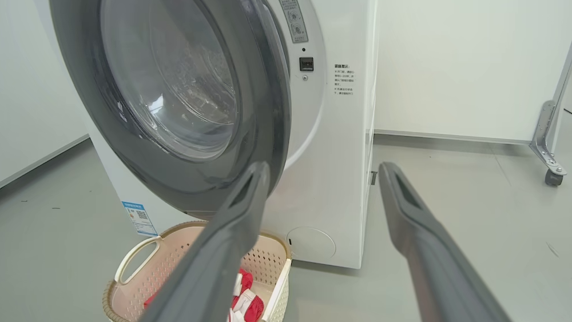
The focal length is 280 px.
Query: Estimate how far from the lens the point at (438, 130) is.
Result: Around 986mm
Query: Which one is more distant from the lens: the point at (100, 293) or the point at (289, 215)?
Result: The point at (100, 293)
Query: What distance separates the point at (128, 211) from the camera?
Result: Around 719mm
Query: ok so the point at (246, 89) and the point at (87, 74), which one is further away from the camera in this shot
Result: The point at (87, 74)
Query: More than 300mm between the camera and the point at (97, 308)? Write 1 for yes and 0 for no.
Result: 1
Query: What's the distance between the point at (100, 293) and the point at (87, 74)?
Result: Around 469mm
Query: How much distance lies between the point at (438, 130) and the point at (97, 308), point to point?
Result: Around 1097mm
